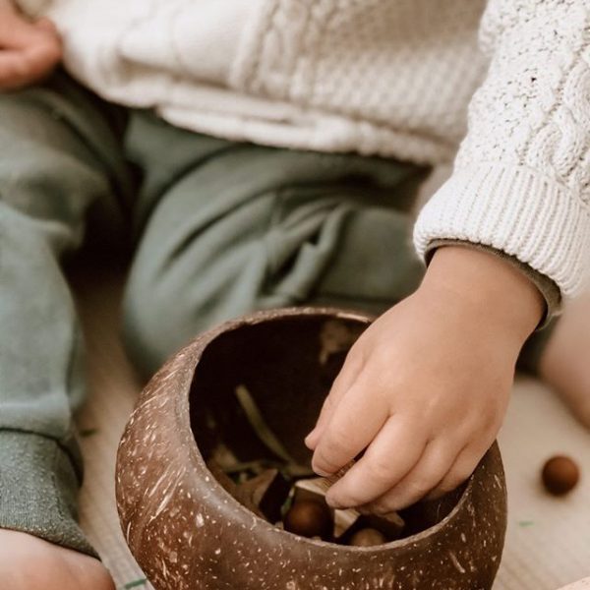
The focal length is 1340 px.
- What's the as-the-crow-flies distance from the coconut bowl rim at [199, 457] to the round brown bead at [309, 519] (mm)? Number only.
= 78
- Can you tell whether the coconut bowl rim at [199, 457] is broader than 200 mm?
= no
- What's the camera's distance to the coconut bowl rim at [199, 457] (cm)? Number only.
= 43.7
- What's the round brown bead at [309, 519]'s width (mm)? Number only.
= 18
